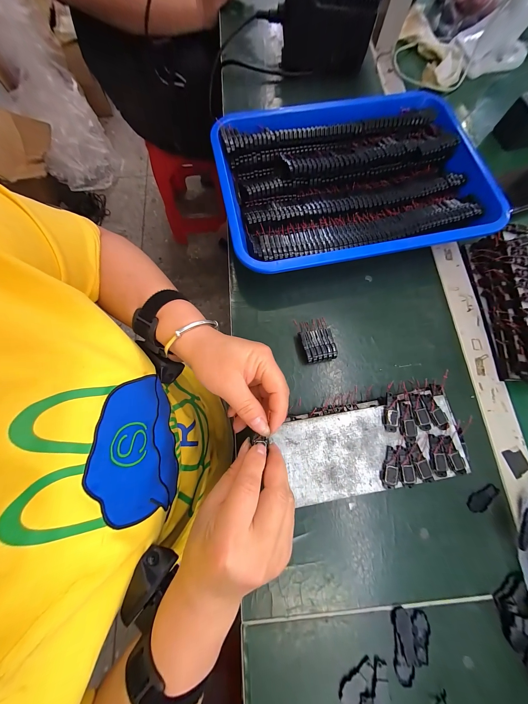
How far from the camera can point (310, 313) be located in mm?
293

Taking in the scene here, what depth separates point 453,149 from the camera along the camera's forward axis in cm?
32.7

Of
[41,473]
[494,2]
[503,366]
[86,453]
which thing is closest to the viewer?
[41,473]

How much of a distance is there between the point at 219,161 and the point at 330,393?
0.342m

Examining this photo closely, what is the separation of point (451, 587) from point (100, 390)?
0.388 meters

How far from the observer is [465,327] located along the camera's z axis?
0.975 ft

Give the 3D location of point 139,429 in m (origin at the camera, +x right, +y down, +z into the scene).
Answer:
(-0.117, 0.073, 0.211)

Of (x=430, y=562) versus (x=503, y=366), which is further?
(x=503, y=366)

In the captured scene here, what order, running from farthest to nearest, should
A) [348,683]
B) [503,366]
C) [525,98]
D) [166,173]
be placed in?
[166,173] → [525,98] → [503,366] → [348,683]

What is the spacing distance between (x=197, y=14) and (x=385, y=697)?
1162mm

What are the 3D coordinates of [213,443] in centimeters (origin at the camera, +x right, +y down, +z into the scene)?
(-8.0, 14.5, 35.7)

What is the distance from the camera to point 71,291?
0.180 m

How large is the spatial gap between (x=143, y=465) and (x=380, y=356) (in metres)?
0.289

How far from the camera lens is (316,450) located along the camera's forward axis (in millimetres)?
231

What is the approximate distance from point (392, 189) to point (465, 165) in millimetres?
139

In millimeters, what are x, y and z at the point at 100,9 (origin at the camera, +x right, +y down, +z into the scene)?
(-352, -737, 484)

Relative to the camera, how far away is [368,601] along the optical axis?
0.221 m

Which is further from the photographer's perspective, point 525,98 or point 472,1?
point 472,1

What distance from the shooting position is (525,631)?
0.212 meters

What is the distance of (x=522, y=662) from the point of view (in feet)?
0.689

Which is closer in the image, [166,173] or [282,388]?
[282,388]

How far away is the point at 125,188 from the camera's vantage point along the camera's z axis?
1.466 m

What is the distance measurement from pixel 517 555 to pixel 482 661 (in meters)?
0.101
